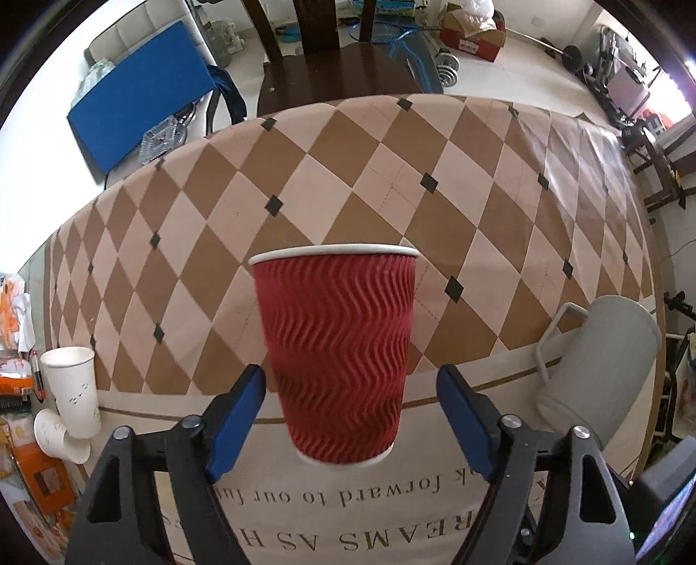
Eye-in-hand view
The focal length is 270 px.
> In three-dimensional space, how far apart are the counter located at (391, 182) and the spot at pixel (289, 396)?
My estimate is 16.4 centimetres.
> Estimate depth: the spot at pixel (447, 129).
The depth is 19.2 centimetres.
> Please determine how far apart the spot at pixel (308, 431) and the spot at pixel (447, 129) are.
About 24.8 centimetres.
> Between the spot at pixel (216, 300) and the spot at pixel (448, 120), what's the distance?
Straight line: 25.2 centimetres.
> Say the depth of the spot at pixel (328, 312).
The spot at pixel (328, 312) sits about 9.7 centimetres away.
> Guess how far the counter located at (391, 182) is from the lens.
The depth is 19.0 centimetres.
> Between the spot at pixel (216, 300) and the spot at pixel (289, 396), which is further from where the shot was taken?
The spot at pixel (216, 300), it's more distant.
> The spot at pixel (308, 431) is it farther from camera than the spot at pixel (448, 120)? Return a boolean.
False
